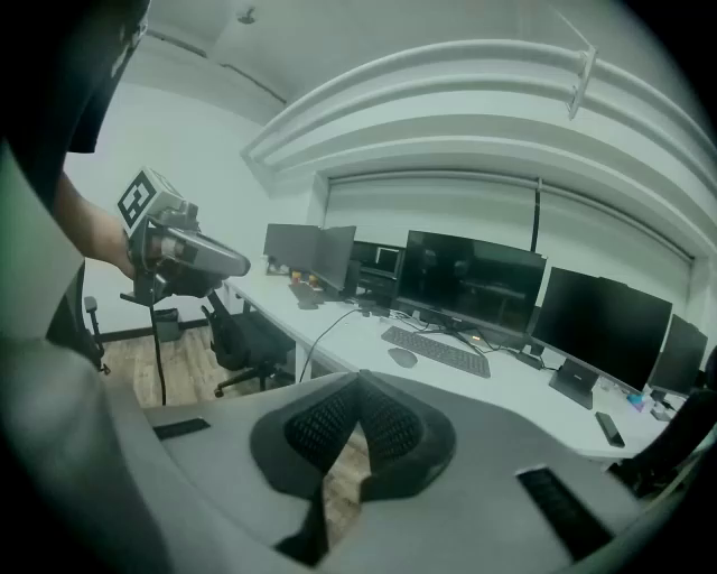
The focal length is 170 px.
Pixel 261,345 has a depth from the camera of 86.5 centimeters.
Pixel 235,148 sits 133.5 centimeters from the camera.
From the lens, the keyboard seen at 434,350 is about 58.5 centimeters away.
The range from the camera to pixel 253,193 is 169.6 centimeters.
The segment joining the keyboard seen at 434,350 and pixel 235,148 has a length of 259.1 centimeters.
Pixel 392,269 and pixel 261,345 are 108.4 centimeters apart.
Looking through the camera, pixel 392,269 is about 136.6 centimeters away.
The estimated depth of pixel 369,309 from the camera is 82.6 centimeters.
